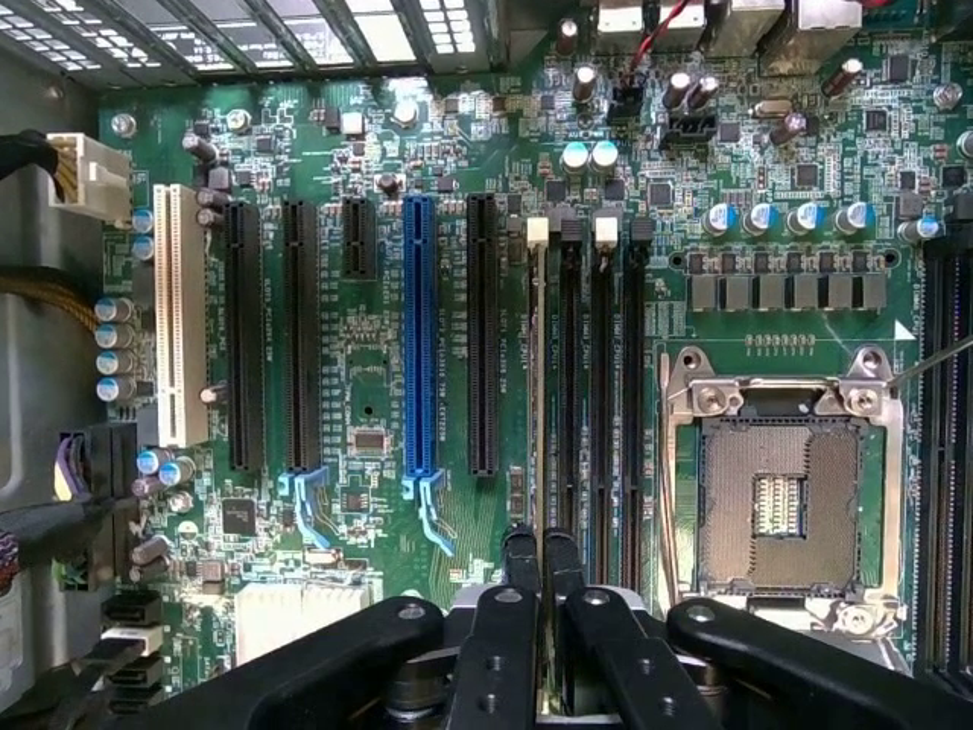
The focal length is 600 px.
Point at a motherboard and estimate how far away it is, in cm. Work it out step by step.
Position in the image: (444, 311)
Opposite edges: (106, 368), (922, 341)
Size in pixels = √((922 - 106)² + (368 - 341)²) = 816 px
True size ≈ 26.9 cm
Distance = focal length × true size / size in pixels = 600 × 26.9 / 816 = 19.8 cm
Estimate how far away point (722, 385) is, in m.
0.190
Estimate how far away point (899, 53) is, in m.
0.185
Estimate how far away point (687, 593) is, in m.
0.194
